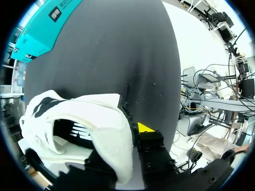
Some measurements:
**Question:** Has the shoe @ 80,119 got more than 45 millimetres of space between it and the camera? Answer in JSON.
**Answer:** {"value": true}

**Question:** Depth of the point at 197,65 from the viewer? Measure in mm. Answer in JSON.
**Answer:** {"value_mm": 1001}

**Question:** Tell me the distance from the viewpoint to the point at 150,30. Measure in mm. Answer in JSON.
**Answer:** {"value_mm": 185}

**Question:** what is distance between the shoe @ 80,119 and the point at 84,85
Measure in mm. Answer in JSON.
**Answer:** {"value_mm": 133}

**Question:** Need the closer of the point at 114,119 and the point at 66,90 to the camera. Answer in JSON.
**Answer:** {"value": "point at 114,119"}

